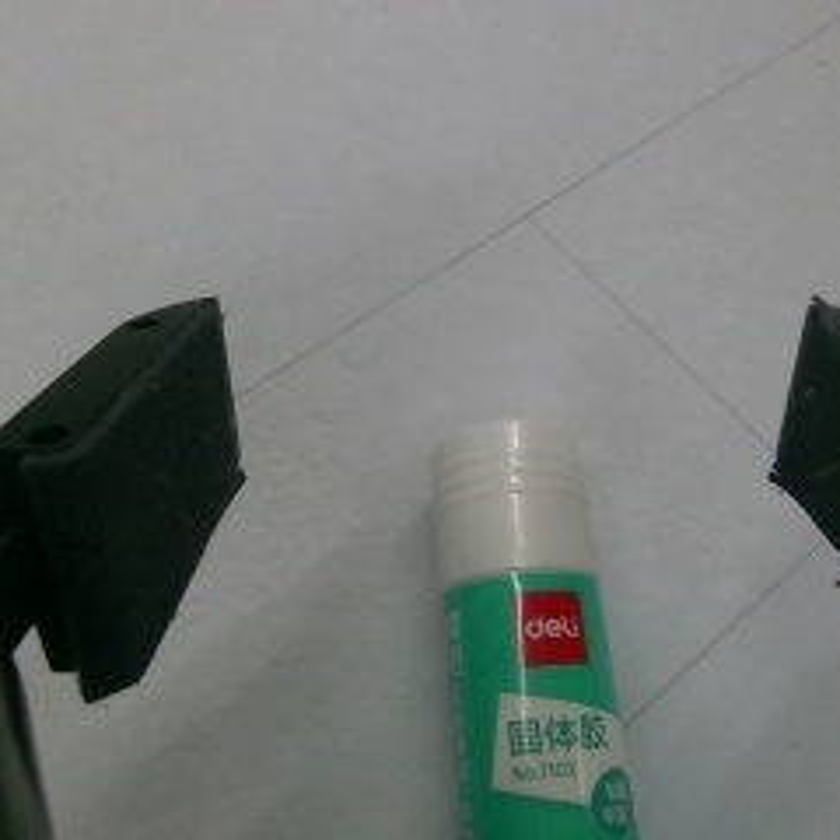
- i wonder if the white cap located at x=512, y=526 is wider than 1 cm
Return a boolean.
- True
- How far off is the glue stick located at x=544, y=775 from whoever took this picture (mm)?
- 99 mm
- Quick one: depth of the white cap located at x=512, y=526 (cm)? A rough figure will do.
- 11 cm
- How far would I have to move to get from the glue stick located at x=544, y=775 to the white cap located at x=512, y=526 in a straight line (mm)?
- 34 mm
